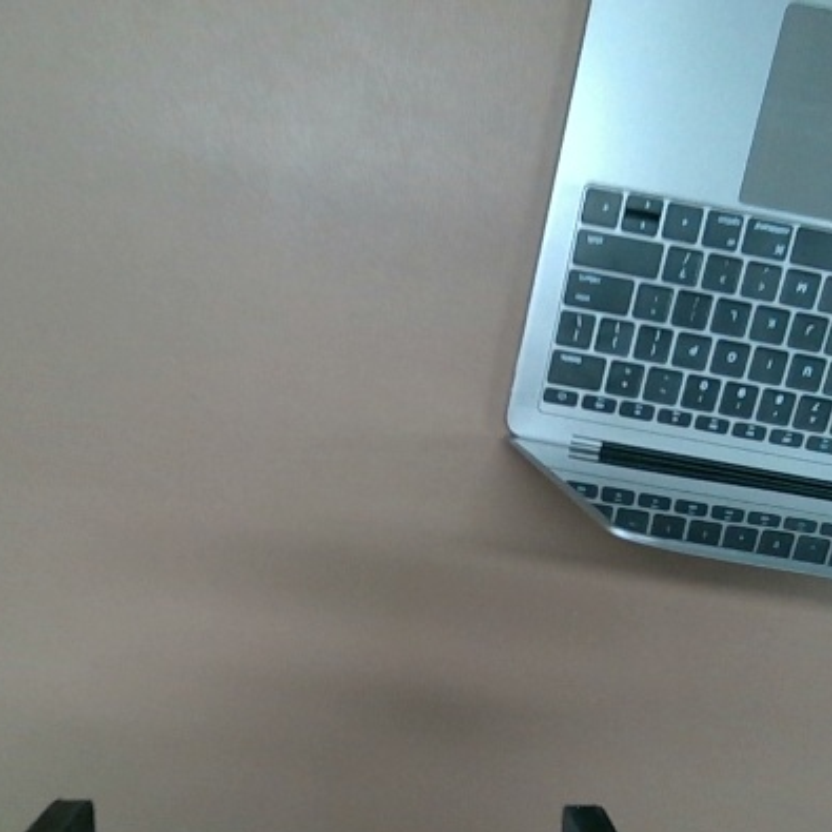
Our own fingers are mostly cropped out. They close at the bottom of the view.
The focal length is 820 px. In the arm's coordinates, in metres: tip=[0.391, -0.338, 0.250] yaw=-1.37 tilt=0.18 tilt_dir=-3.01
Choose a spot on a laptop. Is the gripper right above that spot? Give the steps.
Laptop: at (784, 363)
Spot straight below the gripper: (367, 503)
Gap right in the image ≈ 0.200 m
Gap up in the image ≈ 0.066 m
Image right, in the arm's axes = (cos(yaw), sin(yaw)) = (cos(-1.37), sin(-1.37)) = (0.199, -0.980)
Image up, in the arm's axes = (-sin(yaw), cos(yaw)) = (0.980, 0.199)
Move = gap right * image right + gap up * image up = 0.200 * (0.199, -0.980) + 0.066 * (0.980, 0.199) = (0.104, -0.183) m
Goal = tip + move = (0.391, -0.338) + (0.104, -0.183) = (0.495, -0.521) m
Length of the move = sqrt(0.104^2 + (-0.183)^2) = 0.210 m
Lined up (within 0.02 m)? 0.210 >= 0.02, so no
